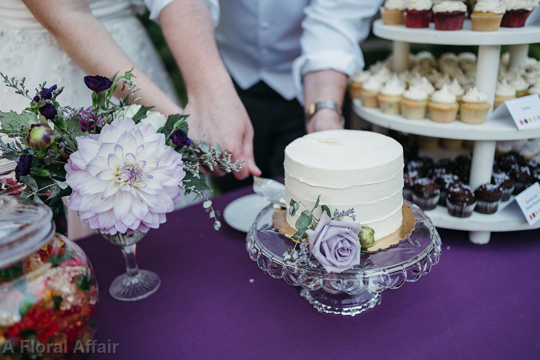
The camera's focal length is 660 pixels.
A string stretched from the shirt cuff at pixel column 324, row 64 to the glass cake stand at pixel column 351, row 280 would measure 56.4 cm.
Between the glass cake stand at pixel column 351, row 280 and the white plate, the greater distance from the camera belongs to the white plate.
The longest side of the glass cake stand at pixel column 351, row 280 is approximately 23.7 cm.
